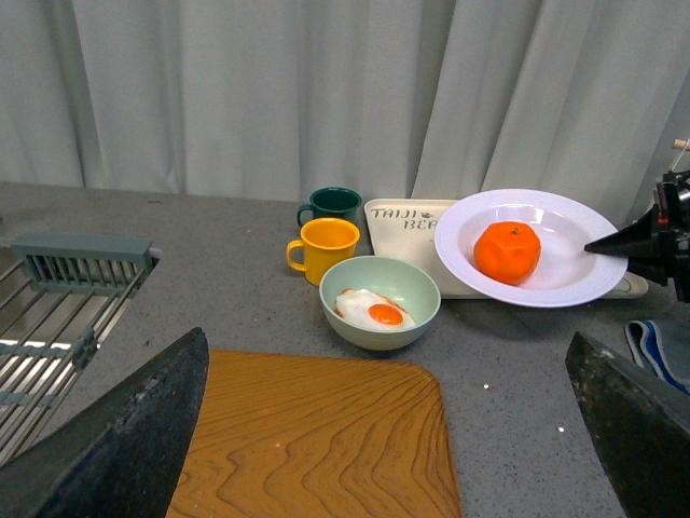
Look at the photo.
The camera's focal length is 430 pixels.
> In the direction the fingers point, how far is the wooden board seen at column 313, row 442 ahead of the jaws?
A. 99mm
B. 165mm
B. 165mm
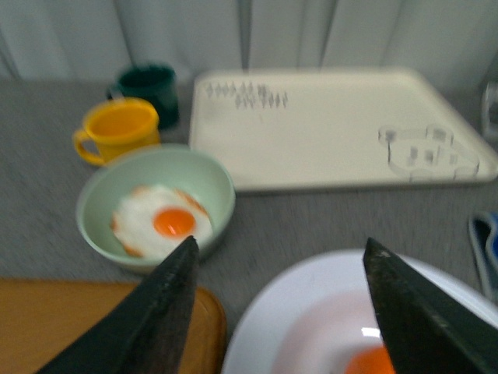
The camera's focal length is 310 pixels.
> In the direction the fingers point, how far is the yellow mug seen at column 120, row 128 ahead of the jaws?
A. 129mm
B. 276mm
B. 276mm
